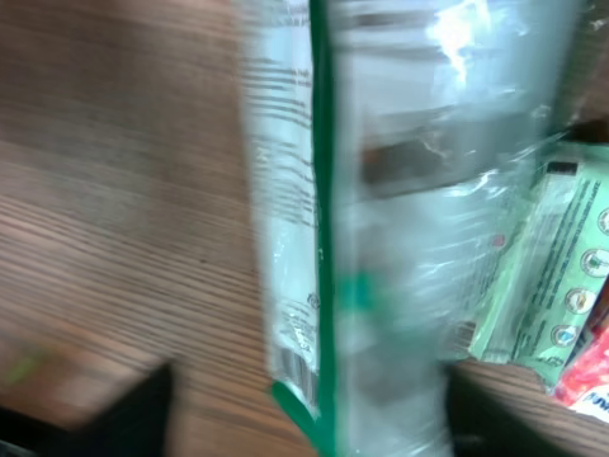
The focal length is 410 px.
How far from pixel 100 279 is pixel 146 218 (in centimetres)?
6.6

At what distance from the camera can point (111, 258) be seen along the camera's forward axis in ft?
0.86

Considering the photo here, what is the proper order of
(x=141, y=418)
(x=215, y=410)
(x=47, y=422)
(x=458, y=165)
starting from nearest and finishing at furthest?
(x=141, y=418) < (x=458, y=165) < (x=215, y=410) < (x=47, y=422)

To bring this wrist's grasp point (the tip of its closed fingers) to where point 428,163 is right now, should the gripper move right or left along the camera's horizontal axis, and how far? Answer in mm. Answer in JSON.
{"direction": "right", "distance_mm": 49}

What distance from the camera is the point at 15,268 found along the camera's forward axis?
0.944 ft

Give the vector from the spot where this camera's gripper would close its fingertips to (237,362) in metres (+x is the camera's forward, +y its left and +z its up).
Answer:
(0.187, 0.046, -0.057)

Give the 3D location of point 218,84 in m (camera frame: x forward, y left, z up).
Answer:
(0.198, 0.041, 0.069)

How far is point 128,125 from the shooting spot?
0.22 m

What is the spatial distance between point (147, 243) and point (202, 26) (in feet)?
0.42

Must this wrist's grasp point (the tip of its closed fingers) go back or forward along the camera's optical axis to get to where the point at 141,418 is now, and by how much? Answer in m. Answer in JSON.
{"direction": "back", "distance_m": 0.017}

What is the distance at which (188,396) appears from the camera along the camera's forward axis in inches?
12.25

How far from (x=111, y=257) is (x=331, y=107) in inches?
7.00

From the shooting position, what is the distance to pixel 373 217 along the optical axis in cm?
18.0

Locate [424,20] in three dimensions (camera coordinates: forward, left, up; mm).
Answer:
(141, -42, 72)

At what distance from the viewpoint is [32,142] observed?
0.776ft

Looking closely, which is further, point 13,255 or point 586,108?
point 13,255

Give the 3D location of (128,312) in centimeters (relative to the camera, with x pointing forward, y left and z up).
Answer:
(28.3, 12.1, -5.8)

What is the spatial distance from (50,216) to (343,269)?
0.629 feet

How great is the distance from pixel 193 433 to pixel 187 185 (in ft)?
0.71

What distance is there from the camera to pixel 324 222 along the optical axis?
7.50 inches

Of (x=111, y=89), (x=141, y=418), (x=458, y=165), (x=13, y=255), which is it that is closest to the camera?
(x=141, y=418)

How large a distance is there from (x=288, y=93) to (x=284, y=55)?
1.5 cm

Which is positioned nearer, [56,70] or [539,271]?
[539,271]

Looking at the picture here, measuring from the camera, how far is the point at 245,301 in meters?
0.26

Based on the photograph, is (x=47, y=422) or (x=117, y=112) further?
(x=47, y=422)

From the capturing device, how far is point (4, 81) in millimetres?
222

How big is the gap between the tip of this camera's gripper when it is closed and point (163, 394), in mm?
32
